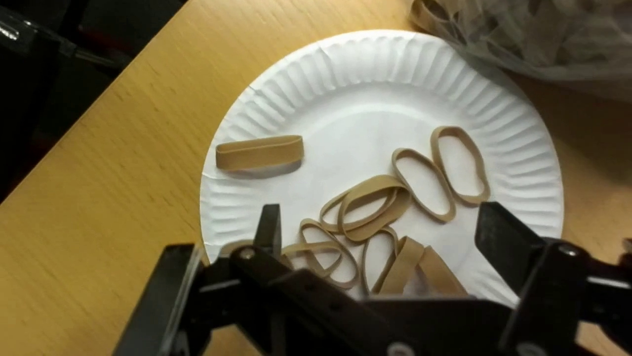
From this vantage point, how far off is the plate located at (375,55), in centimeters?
roughly 21.8cm

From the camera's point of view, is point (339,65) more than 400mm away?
no

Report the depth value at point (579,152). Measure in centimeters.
roughly 23.2cm

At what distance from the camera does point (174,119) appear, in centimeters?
roughly 24.5cm

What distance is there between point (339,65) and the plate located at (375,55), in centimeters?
roughly 2.2cm

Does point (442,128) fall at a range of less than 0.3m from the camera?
yes

